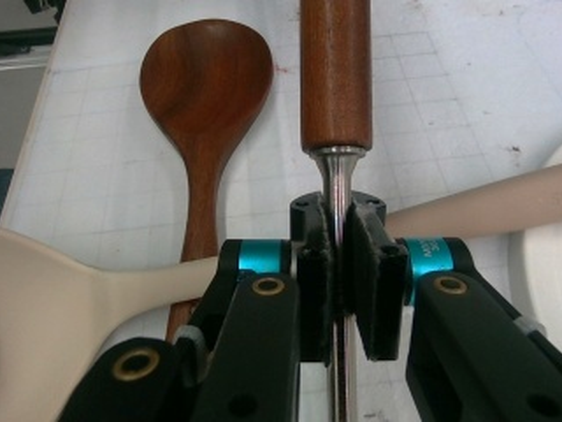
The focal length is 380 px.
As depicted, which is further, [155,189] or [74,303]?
[155,189]

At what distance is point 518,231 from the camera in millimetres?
159

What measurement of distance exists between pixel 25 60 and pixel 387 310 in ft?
5.017

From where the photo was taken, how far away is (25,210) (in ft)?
0.634

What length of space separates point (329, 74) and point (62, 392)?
0.493 ft

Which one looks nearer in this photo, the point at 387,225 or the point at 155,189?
the point at 387,225

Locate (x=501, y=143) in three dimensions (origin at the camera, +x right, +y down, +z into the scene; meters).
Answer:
(0.114, -0.035, 0.193)

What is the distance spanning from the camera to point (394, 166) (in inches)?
7.49

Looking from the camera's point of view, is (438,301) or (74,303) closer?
(438,301)

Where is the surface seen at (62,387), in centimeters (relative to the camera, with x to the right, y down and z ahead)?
(-8.3, 6.7, 14.8)

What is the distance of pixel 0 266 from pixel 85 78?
0.143m

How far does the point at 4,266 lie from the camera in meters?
0.141

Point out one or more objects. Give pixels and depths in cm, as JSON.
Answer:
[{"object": "cream ladle", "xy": [28, 298], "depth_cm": 14.9}, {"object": "wood-handled utensil", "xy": [336, 189], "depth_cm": 9.5}]

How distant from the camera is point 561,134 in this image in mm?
192

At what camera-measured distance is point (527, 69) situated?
0.217 metres

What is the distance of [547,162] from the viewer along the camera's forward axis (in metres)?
0.172

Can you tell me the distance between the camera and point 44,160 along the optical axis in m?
0.208

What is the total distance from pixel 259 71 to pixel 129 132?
0.080m
